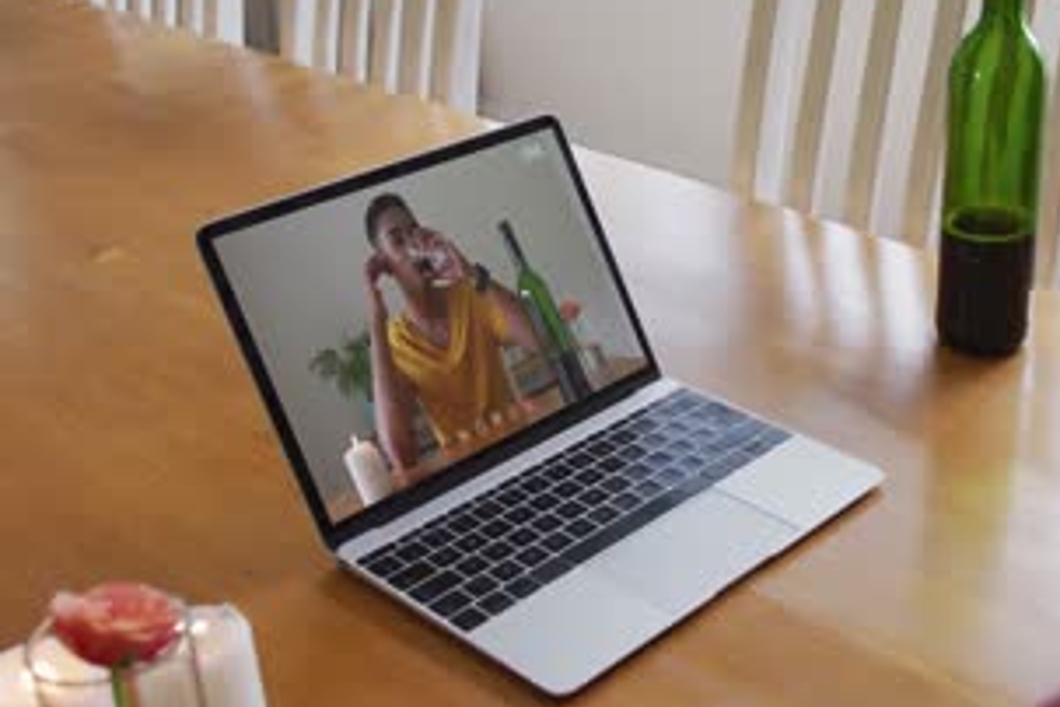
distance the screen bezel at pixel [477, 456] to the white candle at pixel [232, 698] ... 0.28 m.
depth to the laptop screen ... 1.51 m.
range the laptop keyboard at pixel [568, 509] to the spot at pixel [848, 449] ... 0.21 m.
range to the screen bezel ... 1.54 m.
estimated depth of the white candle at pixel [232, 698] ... 1.31 m.
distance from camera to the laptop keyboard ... 1.53 m.
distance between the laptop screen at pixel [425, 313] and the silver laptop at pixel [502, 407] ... 0.09 m.
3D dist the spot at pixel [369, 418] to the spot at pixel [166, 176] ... 0.68 m.
